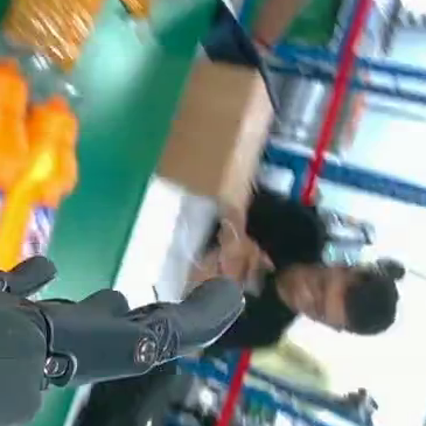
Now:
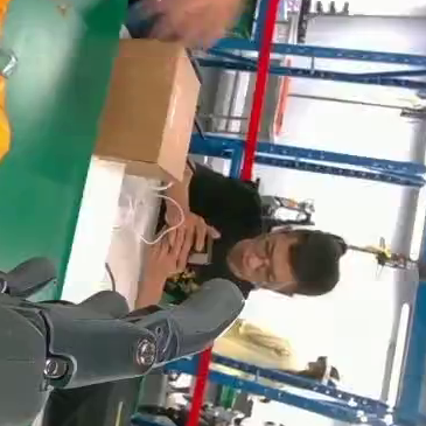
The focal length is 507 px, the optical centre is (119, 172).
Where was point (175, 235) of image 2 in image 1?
[227, 260]
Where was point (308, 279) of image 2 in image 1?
[361, 322]
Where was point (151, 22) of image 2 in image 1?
[229, 44]
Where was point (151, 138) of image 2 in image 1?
[214, 164]
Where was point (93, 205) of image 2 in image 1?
[148, 226]
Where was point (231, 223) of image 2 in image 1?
[285, 247]
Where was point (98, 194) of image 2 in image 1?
[154, 214]
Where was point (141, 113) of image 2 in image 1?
[208, 139]
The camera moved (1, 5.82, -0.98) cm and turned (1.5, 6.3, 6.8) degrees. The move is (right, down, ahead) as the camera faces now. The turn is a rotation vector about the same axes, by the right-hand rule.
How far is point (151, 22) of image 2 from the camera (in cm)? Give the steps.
In image 1: (229, 44)
Lens distortion: small
With the camera's turn undone = (229, 44) rotated by (-1.5, -6.3, -6.8) degrees = (157, 51)
Parallax in y = 51 - 22 = 29 px
Pixels from centre = 51 - 172 = -121 px
Depth = (focal length * move down - pixels from centre * move ahead) / parallax = (507 * 5.82 - (-121) * (-0.98)) / 29 = (2950.74 - 118.58) / 29 = 2832.16 / 29 = 97.7 cm
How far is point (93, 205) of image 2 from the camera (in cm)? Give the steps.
In image 1: (148, 226)
Lens distortion: small
With the camera's turn undone = (148, 226) rotated by (-1.5, -6.3, -6.8) degrees = (99, 239)
Parallax in y = 239 - 205 = 34 px
Pixels from centre = 239 - 172 = 67 px
Depth = (focal length * move down - pixels from centre * move ahead) / parallax = (507 * 5.82 - 67 * (-0.98)) / 34 = (2950.74 - (-65.66)) / 34 = 3016.4 / 34 = 88.7 cm
